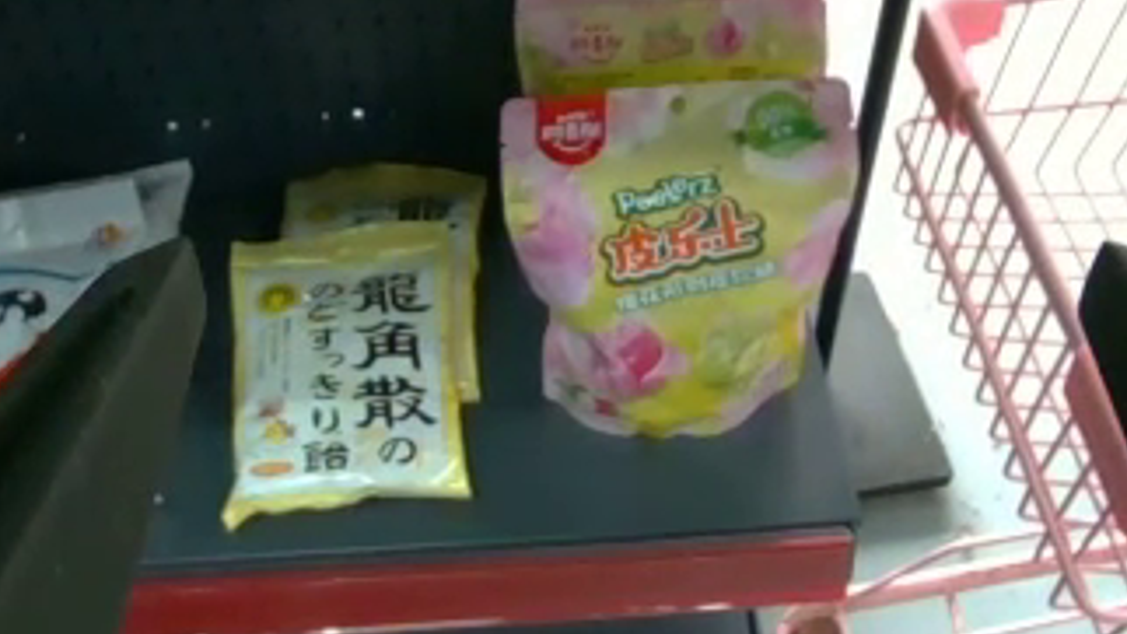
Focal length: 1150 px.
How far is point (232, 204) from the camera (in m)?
0.761
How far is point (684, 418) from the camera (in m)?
0.638
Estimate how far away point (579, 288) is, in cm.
57.1
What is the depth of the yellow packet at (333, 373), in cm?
63.8
